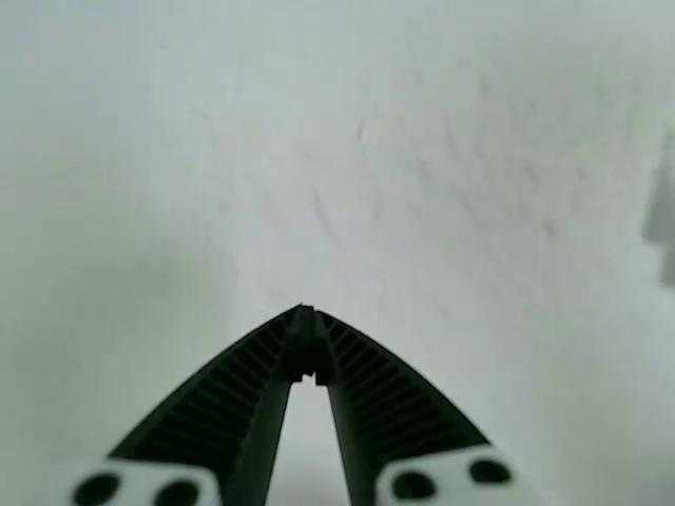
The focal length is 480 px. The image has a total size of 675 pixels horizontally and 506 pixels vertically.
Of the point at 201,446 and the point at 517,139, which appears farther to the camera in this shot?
the point at 517,139

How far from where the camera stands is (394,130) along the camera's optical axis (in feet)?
0.844

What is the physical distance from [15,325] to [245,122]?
0.559 ft

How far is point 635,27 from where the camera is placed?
0.251 meters

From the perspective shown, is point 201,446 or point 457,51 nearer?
point 201,446

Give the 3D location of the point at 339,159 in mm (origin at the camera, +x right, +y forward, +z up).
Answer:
(1, 258, 51)

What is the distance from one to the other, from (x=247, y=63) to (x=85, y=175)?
4.46 inches

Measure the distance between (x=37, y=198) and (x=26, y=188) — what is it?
0.033 feet

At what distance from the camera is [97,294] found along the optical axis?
0.862 ft

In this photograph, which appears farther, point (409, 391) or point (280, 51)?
point (280, 51)

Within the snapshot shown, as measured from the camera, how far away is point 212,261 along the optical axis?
0.846 feet

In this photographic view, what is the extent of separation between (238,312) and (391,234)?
9.0 cm

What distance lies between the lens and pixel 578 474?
0.220 metres

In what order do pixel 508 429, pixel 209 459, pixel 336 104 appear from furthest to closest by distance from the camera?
pixel 336 104 > pixel 508 429 > pixel 209 459

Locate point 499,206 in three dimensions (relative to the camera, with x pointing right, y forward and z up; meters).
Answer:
(0.083, 0.244, 0.024)

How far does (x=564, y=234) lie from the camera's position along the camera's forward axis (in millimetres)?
238

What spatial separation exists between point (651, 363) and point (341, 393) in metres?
0.194

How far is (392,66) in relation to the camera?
26.4 centimetres

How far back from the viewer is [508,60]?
10.08 inches

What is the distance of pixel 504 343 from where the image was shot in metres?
0.233

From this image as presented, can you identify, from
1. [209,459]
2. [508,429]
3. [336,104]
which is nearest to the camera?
[209,459]

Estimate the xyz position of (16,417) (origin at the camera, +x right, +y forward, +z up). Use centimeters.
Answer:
(-17.3, 25.7, -8.9)
